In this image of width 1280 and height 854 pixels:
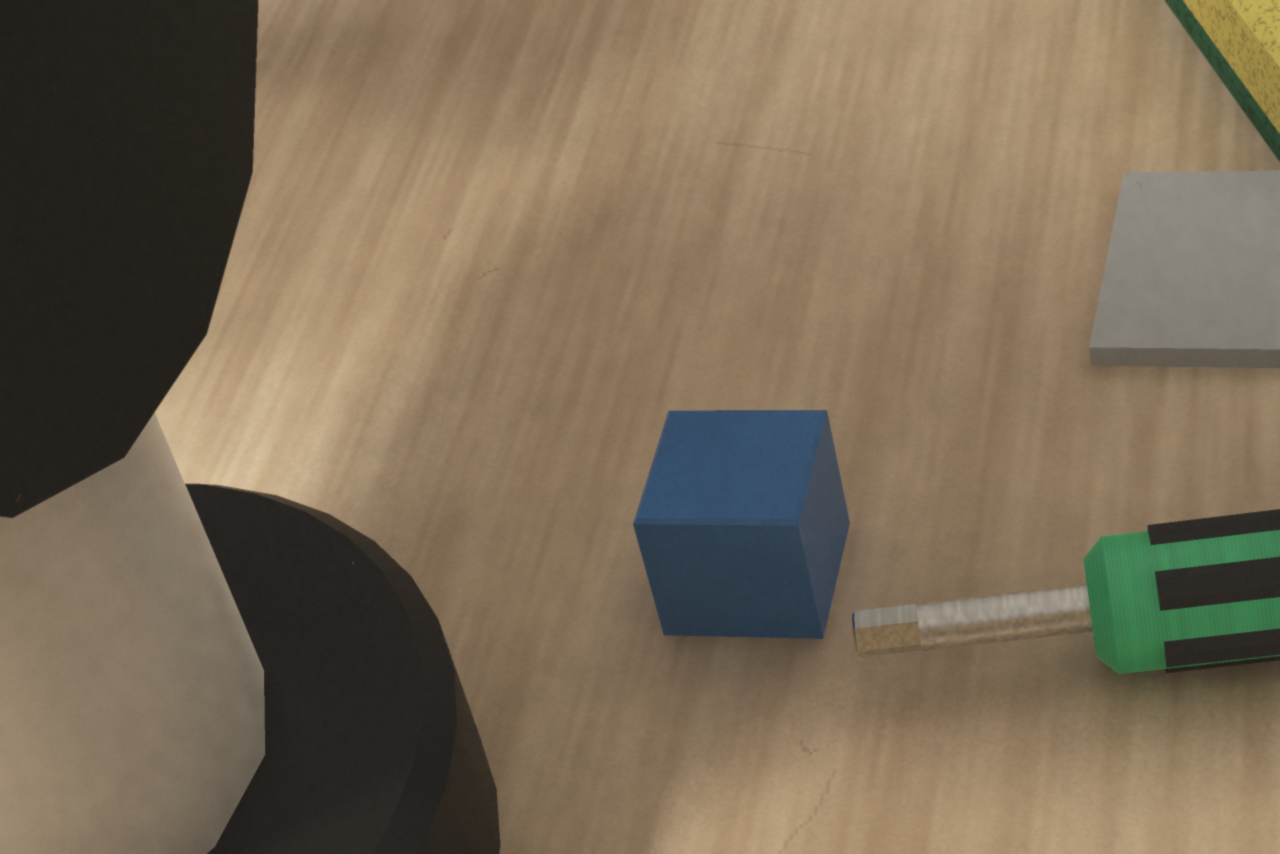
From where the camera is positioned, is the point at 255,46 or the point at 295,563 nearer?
the point at 255,46

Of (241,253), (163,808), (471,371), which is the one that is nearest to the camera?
(163,808)

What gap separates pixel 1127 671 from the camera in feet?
1.30

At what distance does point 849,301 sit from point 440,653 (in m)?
0.13

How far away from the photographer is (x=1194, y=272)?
465 mm

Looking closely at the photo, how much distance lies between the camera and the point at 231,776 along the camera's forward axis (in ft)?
1.21

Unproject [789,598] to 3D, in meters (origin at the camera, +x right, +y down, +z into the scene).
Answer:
(0.024, 0.027, 0.416)

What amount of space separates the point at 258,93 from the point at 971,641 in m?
0.25

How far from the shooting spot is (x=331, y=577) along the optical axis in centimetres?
40.3

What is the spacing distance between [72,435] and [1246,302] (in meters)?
0.23

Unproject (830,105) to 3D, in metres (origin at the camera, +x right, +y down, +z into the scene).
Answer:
(0.038, -0.065, 0.533)

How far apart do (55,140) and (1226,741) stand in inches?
7.73

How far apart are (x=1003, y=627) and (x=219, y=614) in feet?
0.39

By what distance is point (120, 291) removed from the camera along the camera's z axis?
0.30 meters

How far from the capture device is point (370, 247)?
0.53 meters

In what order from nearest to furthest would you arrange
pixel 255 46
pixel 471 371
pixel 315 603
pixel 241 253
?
pixel 255 46 → pixel 315 603 → pixel 471 371 → pixel 241 253

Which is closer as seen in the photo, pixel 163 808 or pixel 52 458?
pixel 52 458

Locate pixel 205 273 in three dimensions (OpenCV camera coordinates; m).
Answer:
(-0.053, -0.019, 0.322)

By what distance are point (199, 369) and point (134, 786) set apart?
0.17 meters

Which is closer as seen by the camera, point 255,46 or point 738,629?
point 255,46

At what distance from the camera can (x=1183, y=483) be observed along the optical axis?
0.43 meters

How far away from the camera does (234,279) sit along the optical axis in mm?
529

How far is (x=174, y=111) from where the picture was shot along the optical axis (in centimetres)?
31.3
